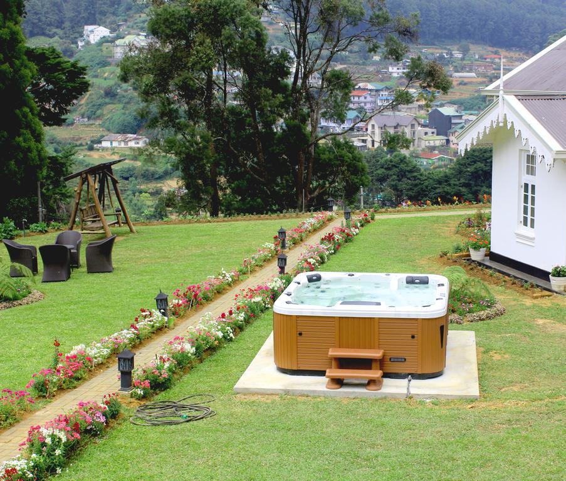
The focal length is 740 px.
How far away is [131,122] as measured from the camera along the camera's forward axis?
57062 millimetres

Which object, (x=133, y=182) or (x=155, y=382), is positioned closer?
(x=155, y=382)

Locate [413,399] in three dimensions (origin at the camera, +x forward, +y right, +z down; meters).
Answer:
(8.40, 1.48, 1.82)

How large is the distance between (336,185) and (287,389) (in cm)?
2461

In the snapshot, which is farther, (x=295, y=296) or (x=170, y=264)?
(x=170, y=264)

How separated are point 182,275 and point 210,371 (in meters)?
6.15

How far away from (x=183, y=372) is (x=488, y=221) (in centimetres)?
1167

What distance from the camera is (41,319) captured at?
1227 centimetres

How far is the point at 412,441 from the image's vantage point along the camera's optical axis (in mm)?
7133

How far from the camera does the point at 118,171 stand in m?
51.2

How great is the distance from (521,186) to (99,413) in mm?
9851

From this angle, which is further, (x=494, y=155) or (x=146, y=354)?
(x=494, y=155)

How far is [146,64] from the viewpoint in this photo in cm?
2875

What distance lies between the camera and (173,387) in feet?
29.3

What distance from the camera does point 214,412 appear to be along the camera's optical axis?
8.12 meters

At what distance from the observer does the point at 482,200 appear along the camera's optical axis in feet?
88.4

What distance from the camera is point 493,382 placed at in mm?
8828

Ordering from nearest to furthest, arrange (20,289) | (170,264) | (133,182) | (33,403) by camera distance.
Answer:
(33,403)
(20,289)
(170,264)
(133,182)

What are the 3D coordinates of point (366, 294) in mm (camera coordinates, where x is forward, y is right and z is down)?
(11055, 1259, 803)

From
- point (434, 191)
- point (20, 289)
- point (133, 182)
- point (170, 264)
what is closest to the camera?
point (20, 289)

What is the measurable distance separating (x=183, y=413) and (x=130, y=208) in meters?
32.2

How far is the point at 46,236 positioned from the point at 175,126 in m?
9.67

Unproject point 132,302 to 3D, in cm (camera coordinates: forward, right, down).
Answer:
(1324, -270, 112)
